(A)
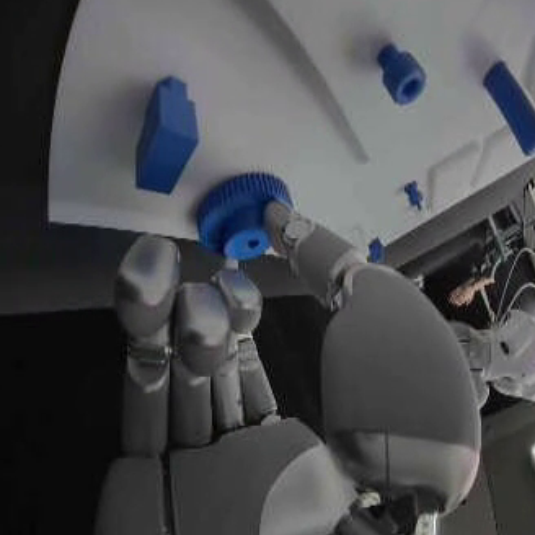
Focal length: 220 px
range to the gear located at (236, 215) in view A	0.12 meters
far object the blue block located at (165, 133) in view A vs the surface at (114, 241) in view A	The surface at (114, 241) in view A
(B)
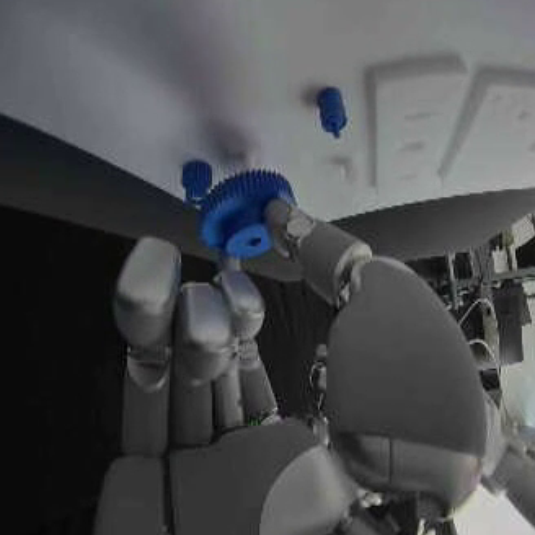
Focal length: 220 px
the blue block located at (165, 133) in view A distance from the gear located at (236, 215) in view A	0.07 meters
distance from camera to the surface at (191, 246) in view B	0.33 meters
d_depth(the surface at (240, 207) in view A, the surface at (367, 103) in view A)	0.04 meters
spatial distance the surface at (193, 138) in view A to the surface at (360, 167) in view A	0.12 meters
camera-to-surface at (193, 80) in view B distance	0.09 meters
